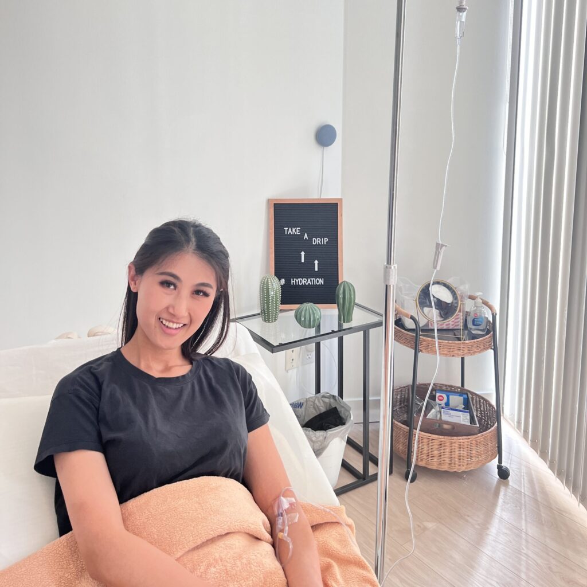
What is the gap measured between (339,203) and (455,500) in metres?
1.14

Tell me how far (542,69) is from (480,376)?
4.30 feet

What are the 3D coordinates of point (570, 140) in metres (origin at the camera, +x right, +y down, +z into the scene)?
(0.88, -0.48, 1.80)

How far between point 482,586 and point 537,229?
3.97 feet

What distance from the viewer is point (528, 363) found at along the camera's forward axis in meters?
2.18

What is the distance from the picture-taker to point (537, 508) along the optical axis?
1917 mm

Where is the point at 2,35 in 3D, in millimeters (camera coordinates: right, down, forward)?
(-784, -694, 1529)

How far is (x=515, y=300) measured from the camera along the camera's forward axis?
232 centimetres

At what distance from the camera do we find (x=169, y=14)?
1.77m

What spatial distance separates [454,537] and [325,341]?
2.88ft

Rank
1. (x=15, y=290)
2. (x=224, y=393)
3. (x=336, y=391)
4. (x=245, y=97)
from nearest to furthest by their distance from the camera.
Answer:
(x=224, y=393) < (x=15, y=290) < (x=245, y=97) < (x=336, y=391)

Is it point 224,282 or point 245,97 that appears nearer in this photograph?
point 224,282

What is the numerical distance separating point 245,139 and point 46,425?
52.2 inches

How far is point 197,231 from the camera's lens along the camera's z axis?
1089mm

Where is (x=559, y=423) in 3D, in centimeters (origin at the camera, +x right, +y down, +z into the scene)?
(92, 45, 198)

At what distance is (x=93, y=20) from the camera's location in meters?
1.64

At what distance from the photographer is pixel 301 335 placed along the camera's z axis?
1876 millimetres

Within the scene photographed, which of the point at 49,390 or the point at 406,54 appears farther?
the point at 406,54

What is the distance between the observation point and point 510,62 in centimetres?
225

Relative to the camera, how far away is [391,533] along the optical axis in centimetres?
180

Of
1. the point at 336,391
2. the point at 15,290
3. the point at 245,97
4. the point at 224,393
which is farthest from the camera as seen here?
the point at 336,391

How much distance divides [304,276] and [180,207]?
53 cm
